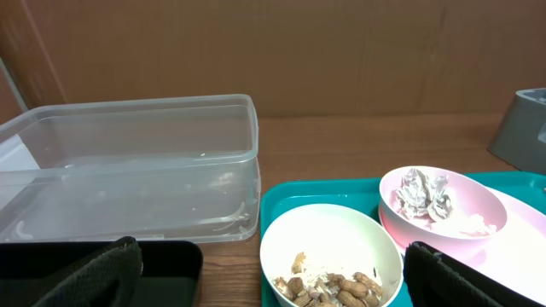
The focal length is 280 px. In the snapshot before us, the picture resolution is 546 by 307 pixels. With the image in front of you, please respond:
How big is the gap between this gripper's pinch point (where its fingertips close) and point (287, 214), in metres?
0.184

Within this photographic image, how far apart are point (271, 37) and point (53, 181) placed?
425 millimetres

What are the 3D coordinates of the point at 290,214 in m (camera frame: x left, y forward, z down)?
(-0.016, 0.278, 0.060)

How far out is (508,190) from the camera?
0.378 meters

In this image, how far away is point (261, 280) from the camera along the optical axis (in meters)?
0.250

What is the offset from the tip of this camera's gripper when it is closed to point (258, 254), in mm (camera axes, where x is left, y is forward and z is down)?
(15, 201, 73)

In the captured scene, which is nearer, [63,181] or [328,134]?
[63,181]

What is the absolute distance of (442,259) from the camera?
7.8cm

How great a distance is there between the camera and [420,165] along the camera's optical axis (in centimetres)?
44.3

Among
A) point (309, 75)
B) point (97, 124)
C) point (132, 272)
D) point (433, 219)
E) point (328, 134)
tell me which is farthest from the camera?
point (309, 75)

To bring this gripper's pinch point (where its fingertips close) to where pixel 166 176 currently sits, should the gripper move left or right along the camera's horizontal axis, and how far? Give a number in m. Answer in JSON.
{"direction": "left", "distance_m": 0.103}

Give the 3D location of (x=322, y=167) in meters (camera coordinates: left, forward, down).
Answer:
(-0.076, 0.439, 0.021)

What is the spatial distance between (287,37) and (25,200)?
1.541 ft

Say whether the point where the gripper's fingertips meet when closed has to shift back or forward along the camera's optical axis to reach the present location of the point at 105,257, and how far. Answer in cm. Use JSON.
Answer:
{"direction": "back", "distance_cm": 1.9}

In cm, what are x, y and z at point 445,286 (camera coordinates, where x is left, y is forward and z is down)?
(-4.6, 7.4, 3.6)

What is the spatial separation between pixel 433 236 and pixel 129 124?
0.423 metres

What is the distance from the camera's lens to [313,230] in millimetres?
287

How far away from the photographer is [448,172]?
0.326 m

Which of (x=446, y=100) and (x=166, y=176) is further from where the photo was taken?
(x=446, y=100)

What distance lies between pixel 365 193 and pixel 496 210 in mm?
142

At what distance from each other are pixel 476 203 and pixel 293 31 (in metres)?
0.414

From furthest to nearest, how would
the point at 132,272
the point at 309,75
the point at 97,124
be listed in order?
the point at 309,75 > the point at 97,124 > the point at 132,272

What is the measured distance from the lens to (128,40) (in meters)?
0.533

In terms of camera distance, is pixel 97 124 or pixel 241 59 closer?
pixel 97 124

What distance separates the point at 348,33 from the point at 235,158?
0.400 metres

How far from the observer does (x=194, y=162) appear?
10.51 inches

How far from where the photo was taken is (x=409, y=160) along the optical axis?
17.86 inches
